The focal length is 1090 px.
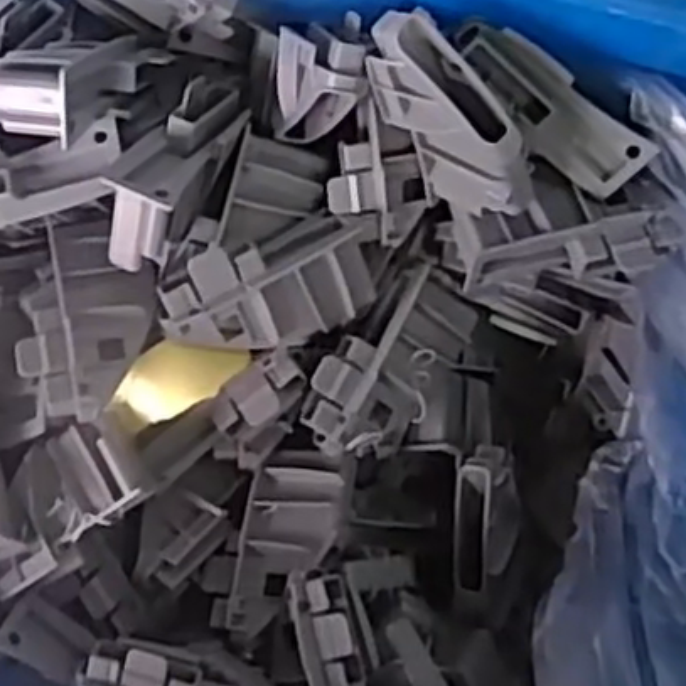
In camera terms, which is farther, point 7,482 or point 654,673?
point 7,482

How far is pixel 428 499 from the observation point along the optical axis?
60.1cm

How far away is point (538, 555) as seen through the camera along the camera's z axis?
0.599 metres

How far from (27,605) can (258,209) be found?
0.217 m

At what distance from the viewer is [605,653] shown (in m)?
0.473

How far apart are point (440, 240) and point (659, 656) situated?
0.215 metres

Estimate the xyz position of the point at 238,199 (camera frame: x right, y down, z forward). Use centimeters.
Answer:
(-5.1, -7.0, 52.5)

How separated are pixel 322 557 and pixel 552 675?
4.77 inches

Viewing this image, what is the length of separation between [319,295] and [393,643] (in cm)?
16.4

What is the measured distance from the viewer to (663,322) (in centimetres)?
50.7

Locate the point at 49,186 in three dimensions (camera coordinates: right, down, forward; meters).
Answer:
(-0.136, -0.073, 0.494)

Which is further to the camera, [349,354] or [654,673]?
[349,354]

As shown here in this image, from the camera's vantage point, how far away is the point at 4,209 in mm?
491

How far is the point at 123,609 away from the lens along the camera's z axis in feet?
1.784

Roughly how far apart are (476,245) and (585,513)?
0.141 m

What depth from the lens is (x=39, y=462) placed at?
517 millimetres

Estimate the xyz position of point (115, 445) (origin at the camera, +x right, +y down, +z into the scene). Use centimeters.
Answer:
(-10.8, 4.8, 51.3)

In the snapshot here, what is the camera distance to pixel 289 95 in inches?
19.62

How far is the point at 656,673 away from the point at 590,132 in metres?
0.237

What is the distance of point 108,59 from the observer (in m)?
0.493
